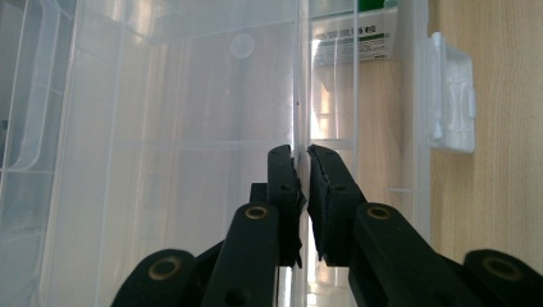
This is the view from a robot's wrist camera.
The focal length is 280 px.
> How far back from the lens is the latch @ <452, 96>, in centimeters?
Roughly 18.5 cm
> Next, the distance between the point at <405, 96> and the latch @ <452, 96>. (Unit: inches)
Roughly 2.6 in
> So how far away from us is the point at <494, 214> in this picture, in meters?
Roughly 0.218 m
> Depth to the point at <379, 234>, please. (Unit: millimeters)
Roughly 65 mm
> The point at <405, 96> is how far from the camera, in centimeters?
Roughly 25.1 cm
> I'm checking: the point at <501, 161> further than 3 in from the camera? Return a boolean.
True
